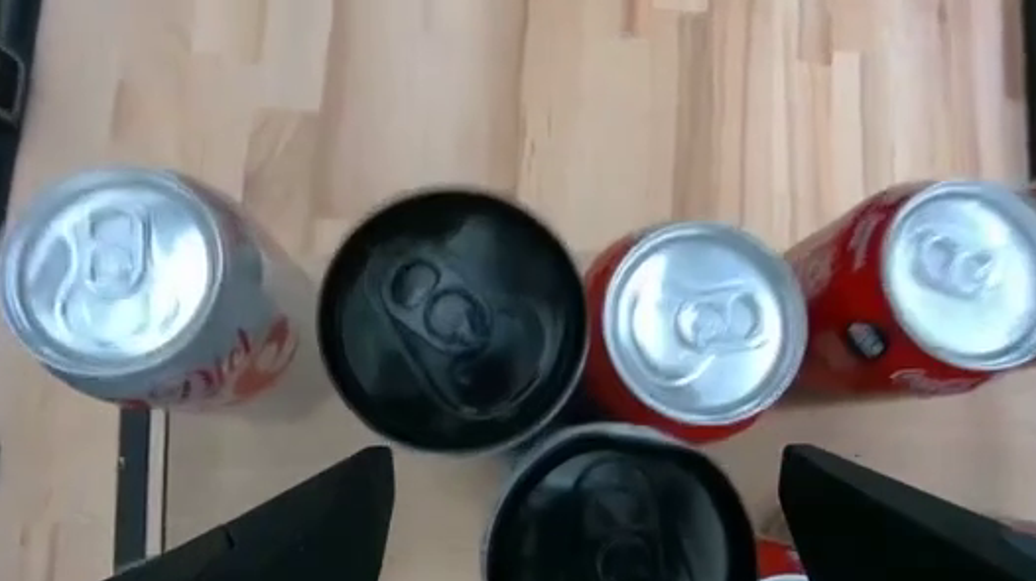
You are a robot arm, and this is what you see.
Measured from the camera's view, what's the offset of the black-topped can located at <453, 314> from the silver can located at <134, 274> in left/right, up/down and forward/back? Right by 8.3 centimeters, down by 1.2 centimeters and back by 2.8 centimeters.
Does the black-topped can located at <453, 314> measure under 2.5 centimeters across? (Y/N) N.
